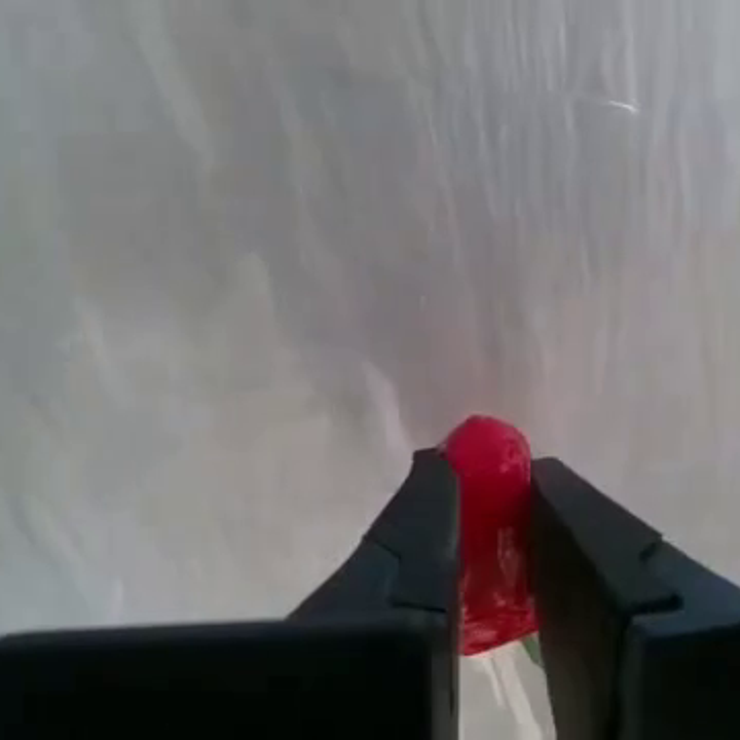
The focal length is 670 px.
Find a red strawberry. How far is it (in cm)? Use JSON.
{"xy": [484, 449], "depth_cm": 10.1}
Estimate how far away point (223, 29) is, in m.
0.104
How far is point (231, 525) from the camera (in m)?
0.146
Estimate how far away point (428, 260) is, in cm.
12.6
